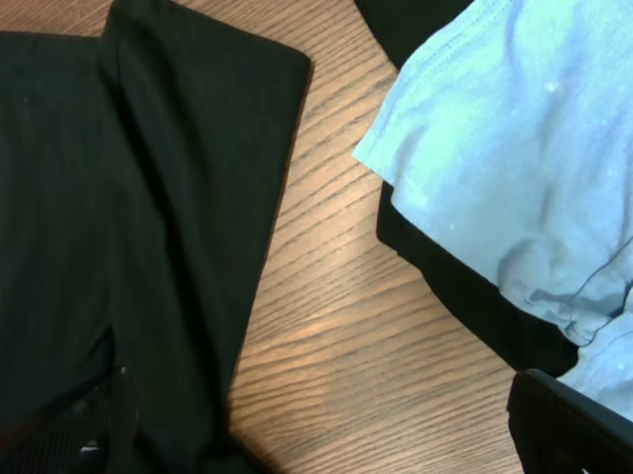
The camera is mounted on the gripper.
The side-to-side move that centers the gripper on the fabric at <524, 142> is 4 in right.
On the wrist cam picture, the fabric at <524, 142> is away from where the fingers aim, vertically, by 1 in up.
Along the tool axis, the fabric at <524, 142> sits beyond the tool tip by 5 in.
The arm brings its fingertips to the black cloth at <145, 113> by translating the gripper 5 in left, 1 in up and 8 in forward.
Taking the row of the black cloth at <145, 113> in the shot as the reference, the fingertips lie below it.
